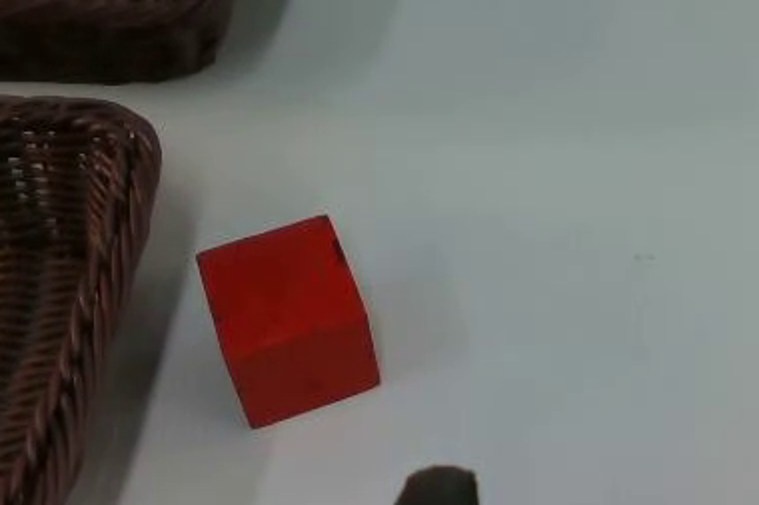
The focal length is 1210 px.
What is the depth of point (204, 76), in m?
0.559
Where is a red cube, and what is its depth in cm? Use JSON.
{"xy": [290, 320], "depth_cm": 41.0}
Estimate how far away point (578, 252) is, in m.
0.486
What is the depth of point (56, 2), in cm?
49.4
